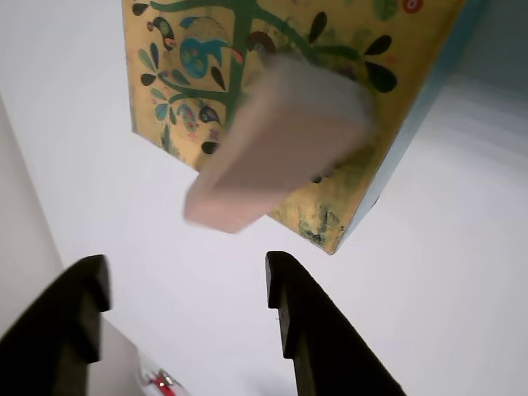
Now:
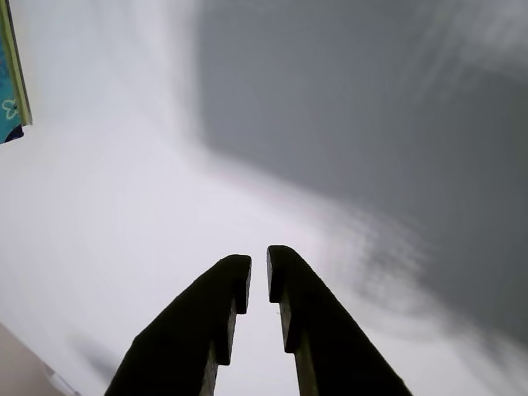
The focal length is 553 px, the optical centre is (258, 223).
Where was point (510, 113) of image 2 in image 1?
out of view
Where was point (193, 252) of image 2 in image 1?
out of view
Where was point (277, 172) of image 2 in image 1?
out of view
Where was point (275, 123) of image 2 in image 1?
out of view
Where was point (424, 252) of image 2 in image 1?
out of view
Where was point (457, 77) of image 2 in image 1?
out of view
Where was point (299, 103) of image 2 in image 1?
out of view
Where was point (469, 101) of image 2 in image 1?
out of view
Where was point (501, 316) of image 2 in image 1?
out of view
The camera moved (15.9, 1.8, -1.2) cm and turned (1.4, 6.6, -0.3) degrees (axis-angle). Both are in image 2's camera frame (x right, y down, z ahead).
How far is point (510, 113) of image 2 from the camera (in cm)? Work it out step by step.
Same point in image 1: out of view, so can't triangulate
Depth ≈ 11.7 cm
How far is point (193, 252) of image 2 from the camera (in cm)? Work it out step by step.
Same point in image 1: out of view, so can't triangulate
Depth ≈ 20.9 cm
